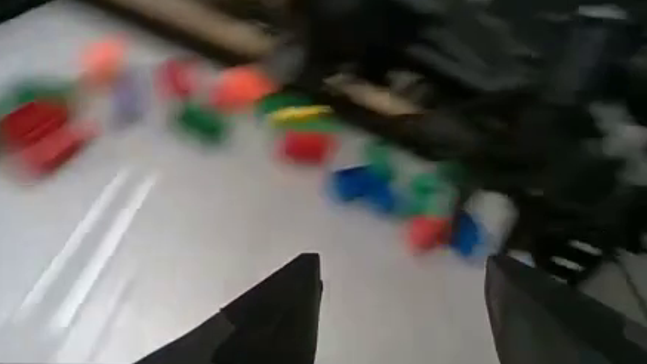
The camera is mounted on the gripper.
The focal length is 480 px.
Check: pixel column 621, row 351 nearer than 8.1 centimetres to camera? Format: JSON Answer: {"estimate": true}
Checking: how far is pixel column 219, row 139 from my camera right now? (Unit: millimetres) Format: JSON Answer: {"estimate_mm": 565}
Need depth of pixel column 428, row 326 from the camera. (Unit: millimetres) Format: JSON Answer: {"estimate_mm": 469}
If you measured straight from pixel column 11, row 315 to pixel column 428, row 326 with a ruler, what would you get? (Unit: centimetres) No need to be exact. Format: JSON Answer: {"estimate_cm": 35}
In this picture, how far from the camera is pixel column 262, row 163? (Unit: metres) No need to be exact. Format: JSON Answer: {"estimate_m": 0.57}
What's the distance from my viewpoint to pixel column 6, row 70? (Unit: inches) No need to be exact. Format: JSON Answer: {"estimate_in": 20}
